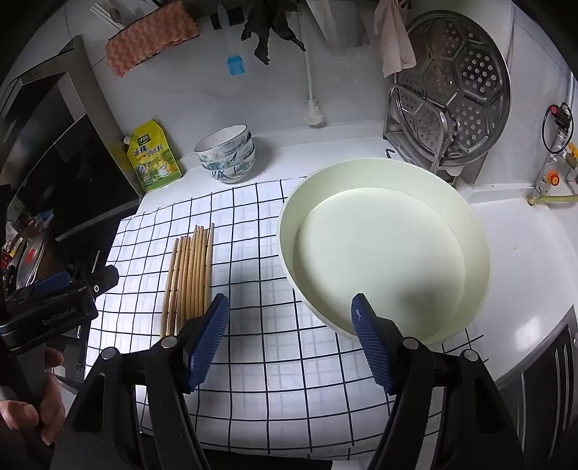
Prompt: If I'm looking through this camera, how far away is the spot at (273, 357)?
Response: about 9.9 inches

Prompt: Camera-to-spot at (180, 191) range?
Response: about 18.6 inches

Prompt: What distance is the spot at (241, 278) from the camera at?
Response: about 12.6 inches

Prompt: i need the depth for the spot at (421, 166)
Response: about 14.7 inches

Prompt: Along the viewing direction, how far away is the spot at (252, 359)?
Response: about 9.9 inches

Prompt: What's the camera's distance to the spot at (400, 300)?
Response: about 9.6 inches

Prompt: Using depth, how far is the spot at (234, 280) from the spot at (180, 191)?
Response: about 11.7 inches

